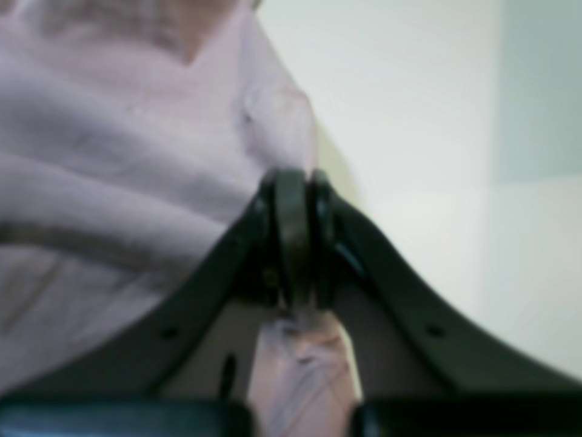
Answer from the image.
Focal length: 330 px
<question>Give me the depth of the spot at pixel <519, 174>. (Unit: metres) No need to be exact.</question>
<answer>0.16 m</answer>
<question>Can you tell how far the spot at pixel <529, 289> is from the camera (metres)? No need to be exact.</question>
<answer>0.15 m</answer>
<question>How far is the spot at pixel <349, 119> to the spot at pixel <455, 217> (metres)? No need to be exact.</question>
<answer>0.07 m</answer>
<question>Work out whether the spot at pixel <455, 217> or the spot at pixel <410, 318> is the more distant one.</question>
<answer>the spot at pixel <455, 217></answer>
